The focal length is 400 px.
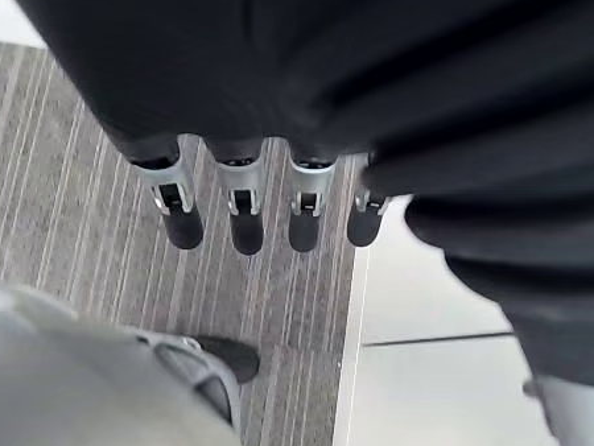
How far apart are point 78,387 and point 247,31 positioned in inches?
5.01

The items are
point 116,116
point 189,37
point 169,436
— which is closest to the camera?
point 189,37

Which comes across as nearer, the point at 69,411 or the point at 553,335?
the point at 553,335

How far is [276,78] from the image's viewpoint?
72 millimetres

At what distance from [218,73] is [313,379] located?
0.602 m

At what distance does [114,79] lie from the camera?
3.19 inches

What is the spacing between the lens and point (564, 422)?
3.56 inches

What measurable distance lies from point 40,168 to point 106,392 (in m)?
0.635

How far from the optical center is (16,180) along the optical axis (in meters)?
0.653

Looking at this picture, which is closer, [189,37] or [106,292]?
[189,37]

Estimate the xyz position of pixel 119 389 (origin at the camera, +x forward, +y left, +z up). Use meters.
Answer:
(0.144, 0.065, -0.061)

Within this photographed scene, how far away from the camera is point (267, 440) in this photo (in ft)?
1.923

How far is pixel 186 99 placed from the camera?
0.277 feet

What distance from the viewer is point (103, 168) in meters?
0.667

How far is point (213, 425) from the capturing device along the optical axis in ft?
0.610

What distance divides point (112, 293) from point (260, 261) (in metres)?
0.227

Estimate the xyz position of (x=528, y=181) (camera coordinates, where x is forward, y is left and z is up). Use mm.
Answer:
(60, -35, 6)

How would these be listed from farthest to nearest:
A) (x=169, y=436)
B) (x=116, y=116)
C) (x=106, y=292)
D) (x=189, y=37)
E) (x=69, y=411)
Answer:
(x=106, y=292) → (x=169, y=436) → (x=69, y=411) → (x=116, y=116) → (x=189, y=37)

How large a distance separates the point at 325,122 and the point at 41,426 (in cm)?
11.8

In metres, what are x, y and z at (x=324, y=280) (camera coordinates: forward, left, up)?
(0.637, -0.044, -0.093)

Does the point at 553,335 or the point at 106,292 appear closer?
the point at 553,335

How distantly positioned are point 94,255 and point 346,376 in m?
0.429

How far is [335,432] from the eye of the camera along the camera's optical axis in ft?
1.928
